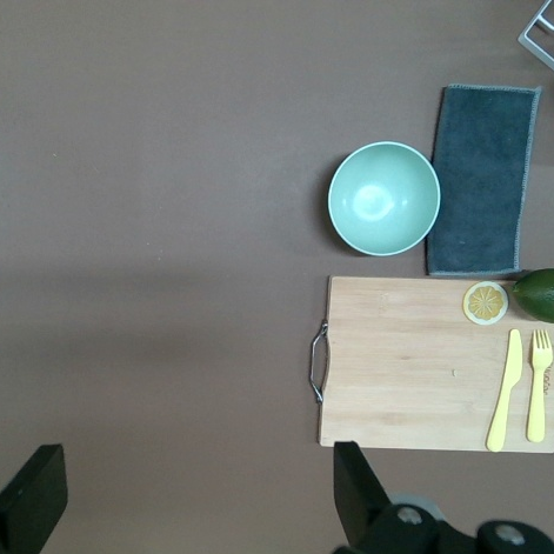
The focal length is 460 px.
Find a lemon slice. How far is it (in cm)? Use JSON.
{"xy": [485, 300], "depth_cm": 59.1}
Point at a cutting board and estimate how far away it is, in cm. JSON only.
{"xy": [414, 371], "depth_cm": 60.7}
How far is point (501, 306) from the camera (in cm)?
59.2
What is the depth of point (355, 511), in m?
0.121
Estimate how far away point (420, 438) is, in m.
0.620
